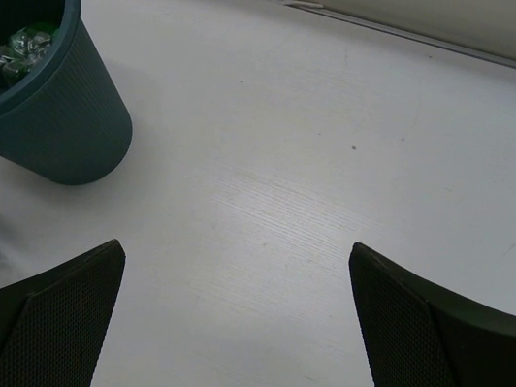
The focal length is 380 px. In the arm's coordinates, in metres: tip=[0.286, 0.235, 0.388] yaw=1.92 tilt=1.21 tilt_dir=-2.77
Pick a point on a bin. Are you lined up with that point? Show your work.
Bin: pixel (47, 114)
Where the gripper would land if lowered vertically: (268, 309)
Offset right in the picture ≈ -0.219 m
Offset up in the picture ≈ 0.182 m
Picture right, in the arm's axes = (cos(yaw), sin(yaw)) = (cos(1.92), sin(1.92)) = (-0.342, 0.940)
Picture up, in the arm's axes = (-sin(yaw), cos(yaw)) = (-0.940, -0.342)
Move = offset right · picture right + offset up · picture up = -0.219 · (-0.342, 0.940) + 0.182 · (-0.940, -0.342) = (-0.096, -0.268) m
New position = tip + move = (0.286, 0.235) + (-0.096, -0.268) = (0.190, -0.033) m
Length of the move = √((-0.096)² + (-0.268)²) = 0.285 m
Lined up (within 0.02 m)? 0.285 ≥ 0.02, so no
